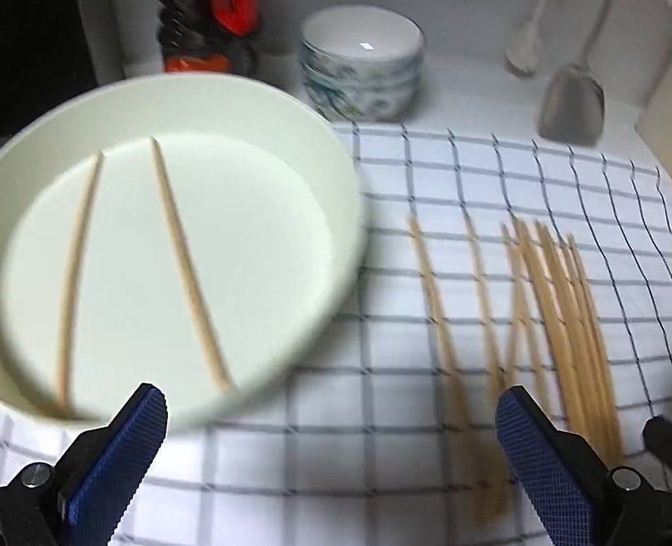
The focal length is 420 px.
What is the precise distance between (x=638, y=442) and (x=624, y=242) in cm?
20.9

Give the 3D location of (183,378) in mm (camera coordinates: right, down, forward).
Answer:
(-87, 61, 227)

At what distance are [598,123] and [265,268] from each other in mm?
427

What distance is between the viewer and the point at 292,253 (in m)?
0.284

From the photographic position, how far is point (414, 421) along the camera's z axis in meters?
0.249

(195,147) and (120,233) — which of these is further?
(195,147)

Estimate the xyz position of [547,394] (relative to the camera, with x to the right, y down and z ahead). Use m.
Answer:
(0.149, 0.086, 0.263)

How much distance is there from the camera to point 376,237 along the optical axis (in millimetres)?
330

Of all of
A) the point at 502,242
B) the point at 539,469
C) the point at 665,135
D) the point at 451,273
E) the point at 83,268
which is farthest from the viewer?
the point at 665,135

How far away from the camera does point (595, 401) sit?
0.853ft

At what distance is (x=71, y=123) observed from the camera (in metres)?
0.292

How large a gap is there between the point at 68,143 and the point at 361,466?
0.339 m

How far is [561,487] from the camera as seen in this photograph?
0.071 metres

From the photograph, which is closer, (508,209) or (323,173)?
(323,173)

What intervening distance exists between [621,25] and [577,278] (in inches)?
14.59

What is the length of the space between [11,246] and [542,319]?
423mm

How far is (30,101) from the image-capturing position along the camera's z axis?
340 millimetres

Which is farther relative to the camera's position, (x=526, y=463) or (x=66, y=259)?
(x=66, y=259)

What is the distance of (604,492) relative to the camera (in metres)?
0.062

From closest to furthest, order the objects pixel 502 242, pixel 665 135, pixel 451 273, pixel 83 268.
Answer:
pixel 83 268
pixel 451 273
pixel 502 242
pixel 665 135

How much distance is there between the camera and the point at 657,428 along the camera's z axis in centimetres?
14.2

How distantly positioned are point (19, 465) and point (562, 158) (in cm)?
54.3

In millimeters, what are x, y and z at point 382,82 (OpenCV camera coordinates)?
(41, -168, 347)
